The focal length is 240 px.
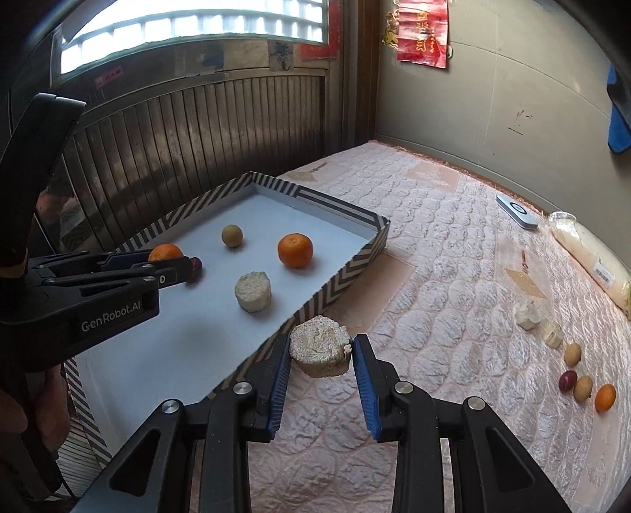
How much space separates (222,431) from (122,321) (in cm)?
6.1

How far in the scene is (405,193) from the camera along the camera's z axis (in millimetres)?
363

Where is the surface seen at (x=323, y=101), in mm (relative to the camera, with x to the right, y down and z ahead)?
(16, -492, 536)

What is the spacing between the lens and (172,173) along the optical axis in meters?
0.341

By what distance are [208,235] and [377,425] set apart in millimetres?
283

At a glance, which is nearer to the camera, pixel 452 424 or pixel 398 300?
pixel 452 424

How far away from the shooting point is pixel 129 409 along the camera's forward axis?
13.2 cm

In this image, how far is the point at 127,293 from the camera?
7.8 centimetres

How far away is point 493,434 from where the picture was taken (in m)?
0.047

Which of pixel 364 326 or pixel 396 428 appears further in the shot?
pixel 364 326

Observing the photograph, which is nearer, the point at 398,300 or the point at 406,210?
the point at 398,300

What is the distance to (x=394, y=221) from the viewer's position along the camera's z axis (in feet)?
0.996

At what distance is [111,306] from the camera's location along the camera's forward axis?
0.224 ft

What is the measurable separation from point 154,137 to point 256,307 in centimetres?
34.1

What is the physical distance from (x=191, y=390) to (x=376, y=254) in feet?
0.697

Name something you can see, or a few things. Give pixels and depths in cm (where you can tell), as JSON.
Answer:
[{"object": "pink quilted bed", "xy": [434, 276], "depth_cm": 23.5}, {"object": "remote", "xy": [517, 210], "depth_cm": 33.0}, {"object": "wrapped white vegetable", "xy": [587, 252]}]

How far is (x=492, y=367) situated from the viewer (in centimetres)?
16.0

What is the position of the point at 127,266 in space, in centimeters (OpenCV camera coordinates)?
(-13.9, -1.0, 13.9)
